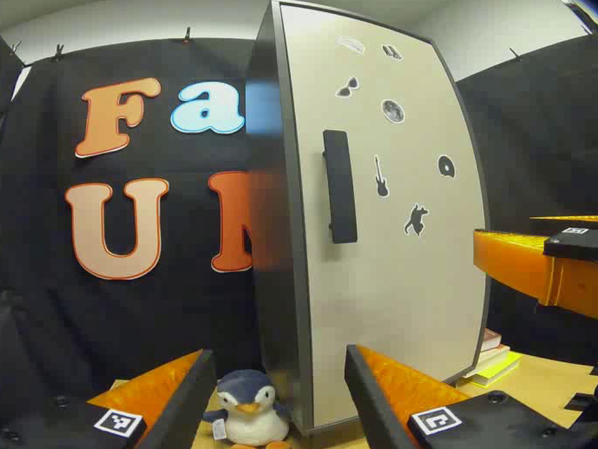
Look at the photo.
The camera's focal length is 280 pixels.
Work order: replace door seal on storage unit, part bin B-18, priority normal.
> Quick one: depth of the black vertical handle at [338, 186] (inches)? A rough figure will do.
13 inches
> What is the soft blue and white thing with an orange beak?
a penguin plush toy
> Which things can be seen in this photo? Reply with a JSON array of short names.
["cabinet or small fridge", "door handle", "stickers", "penguin plush", "large letters", "black curtain", "books", "table", "orange and black gripper fingers"]
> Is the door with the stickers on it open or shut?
The door with the stickers looks shut.
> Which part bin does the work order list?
The work order lists part bin B-18.
